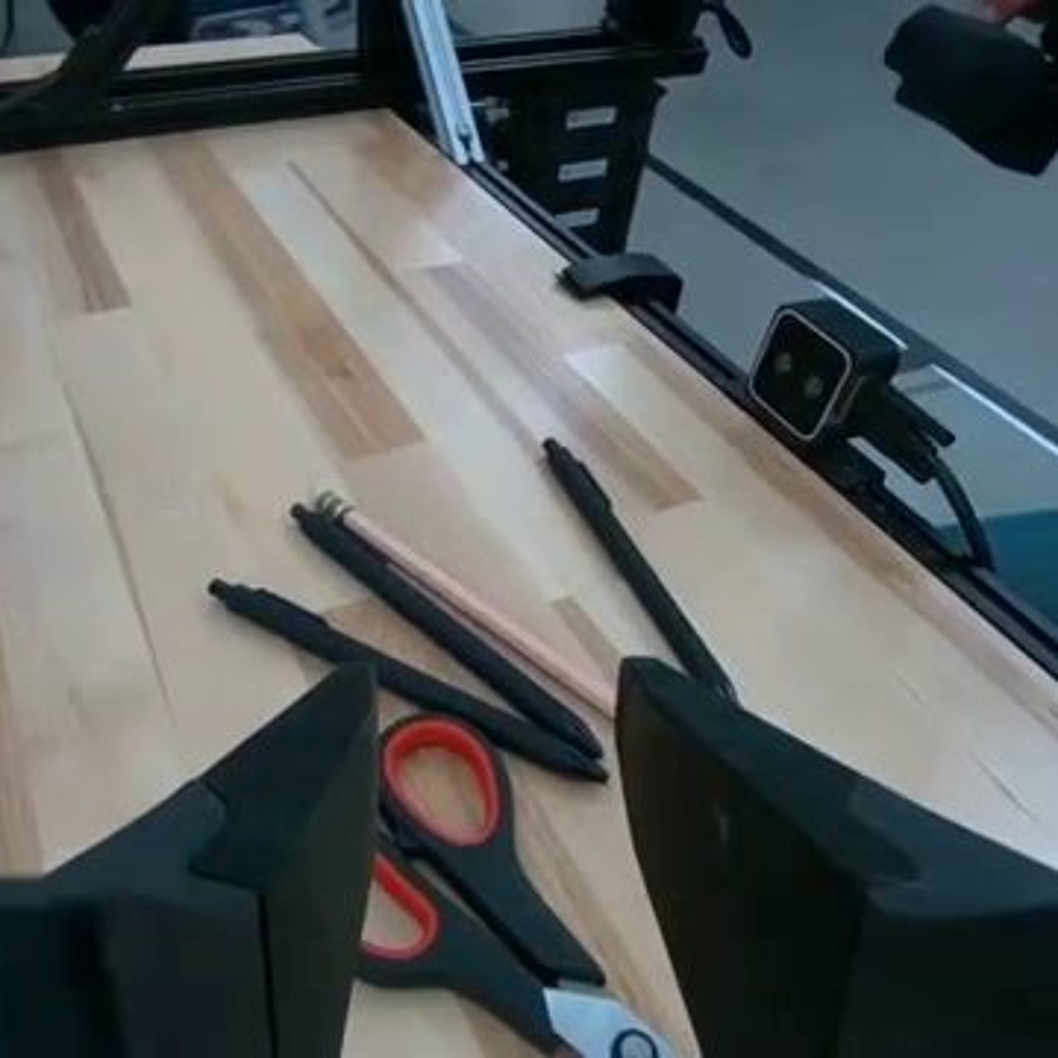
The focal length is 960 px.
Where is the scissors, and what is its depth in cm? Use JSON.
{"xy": [509, 965], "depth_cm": 23.2}
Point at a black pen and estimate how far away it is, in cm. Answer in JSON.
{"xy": [327, 533], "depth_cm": 34.7}
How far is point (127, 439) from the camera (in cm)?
39.2
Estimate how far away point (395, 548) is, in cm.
34.7
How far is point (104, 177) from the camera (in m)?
0.578
